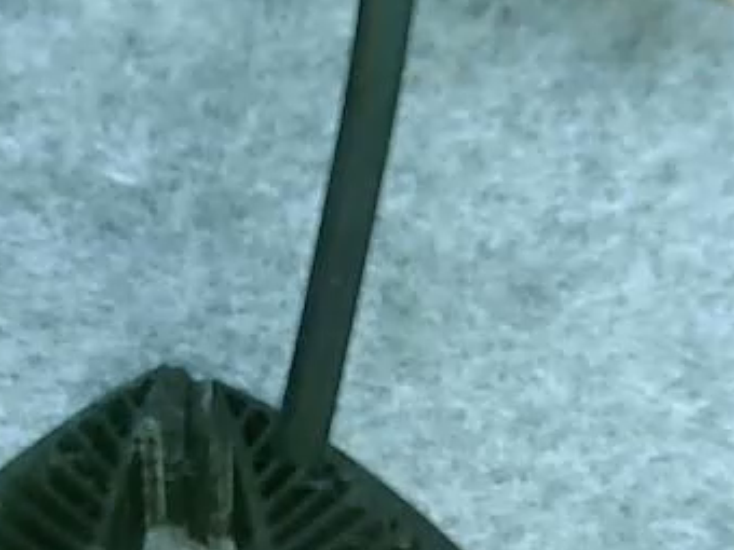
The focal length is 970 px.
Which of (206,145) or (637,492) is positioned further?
(637,492)

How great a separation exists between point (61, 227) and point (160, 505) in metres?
0.03

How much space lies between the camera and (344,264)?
88mm

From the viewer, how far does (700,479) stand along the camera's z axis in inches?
5.00

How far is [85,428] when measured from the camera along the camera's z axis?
0.10 metres

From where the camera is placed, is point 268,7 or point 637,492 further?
point 637,492

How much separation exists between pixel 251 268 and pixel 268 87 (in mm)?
21

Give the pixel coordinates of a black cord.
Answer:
(363, 93)

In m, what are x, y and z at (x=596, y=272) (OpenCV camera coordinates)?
(0.026, 0.000, 0.116)

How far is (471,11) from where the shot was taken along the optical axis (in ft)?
0.34

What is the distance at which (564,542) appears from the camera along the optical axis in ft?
0.42

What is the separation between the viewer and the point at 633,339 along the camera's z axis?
11.9 cm

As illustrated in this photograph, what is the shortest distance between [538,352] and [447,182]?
0.080ft

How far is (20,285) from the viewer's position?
0.11m

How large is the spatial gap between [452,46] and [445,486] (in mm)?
55

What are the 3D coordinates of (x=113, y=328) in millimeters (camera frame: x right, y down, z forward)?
(-30, 6, 112)

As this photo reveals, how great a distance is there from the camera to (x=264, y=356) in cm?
11.5
